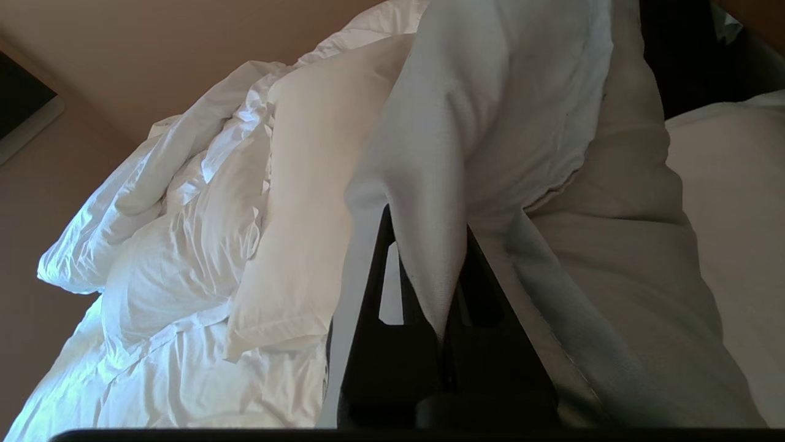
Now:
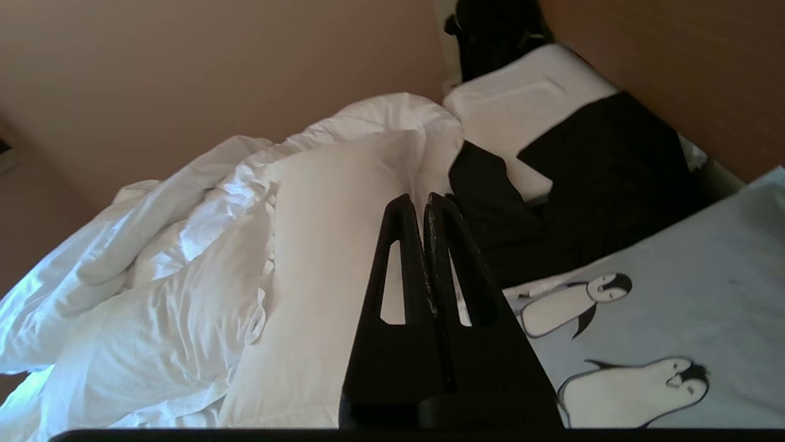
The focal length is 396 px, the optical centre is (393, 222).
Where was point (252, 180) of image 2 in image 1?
[260, 105]
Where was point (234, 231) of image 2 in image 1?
[236, 155]
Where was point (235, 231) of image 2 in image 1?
[237, 155]
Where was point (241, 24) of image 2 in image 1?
out of view
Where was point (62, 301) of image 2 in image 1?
[107, 231]
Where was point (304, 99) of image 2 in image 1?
[319, 16]
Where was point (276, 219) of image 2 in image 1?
[273, 140]
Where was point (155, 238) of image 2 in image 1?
[181, 170]
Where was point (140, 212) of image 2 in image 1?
[163, 145]
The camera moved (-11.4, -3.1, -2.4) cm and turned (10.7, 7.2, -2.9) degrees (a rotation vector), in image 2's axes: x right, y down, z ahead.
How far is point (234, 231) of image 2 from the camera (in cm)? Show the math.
Same point in image 1: (236, 155)
Lens distortion: small
With the camera's turn undone = (236, 155) rotated by (-10.7, -7.2, 2.9) degrees = (180, 218)
Disparity in x = 180 - 234 = -54 px
Pixels from centre = 180 - 393 = -213 px
Depth = (focal length × move right - pixels from centre × move ahead) / disparity = (396 × (-11.4) - (-213) × (-2.4)) / (-54) = (-4514.4 - 511.2) / (-54) = -5025.6 / (-54) = 93.1 cm
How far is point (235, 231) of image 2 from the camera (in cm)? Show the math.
Same point in image 1: (237, 155)
Lens distortion: small
With the camera's turn undone = (237, 155) rotated by (-10.7, -7.2, 2.9) degrees = (181, 219)
Disparity in x = 181 - 235 = -54 px
Pixels from centre = 181 - 393 = -212 px
Depth = (focal length × move right - pixels from centre × move ahead) / disparity = (396 × (-11.4) - (-212) × (-2.4)) / (-54) = (-4514.4 - 508.8) / (-54) = -5023.2 / (-54) = 93.0 cm
